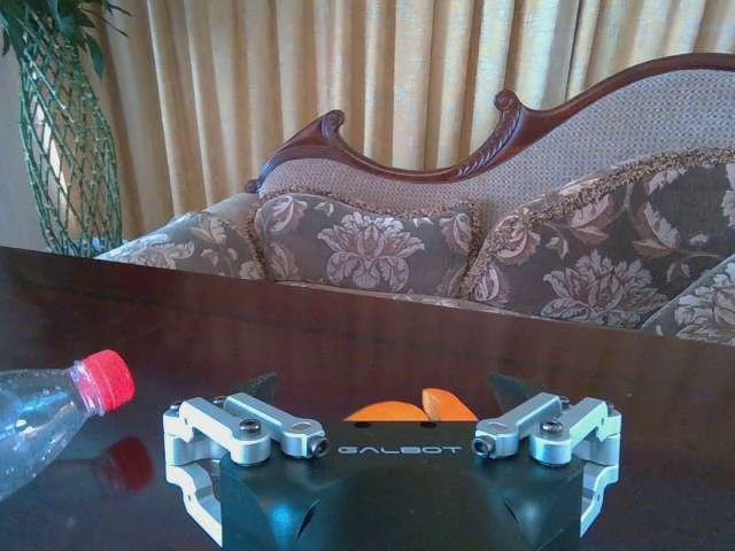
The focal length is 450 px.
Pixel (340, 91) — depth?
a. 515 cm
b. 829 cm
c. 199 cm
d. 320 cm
c.
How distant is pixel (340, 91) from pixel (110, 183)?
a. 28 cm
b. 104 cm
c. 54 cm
b.
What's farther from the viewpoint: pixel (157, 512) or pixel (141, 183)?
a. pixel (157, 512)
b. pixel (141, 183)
b.
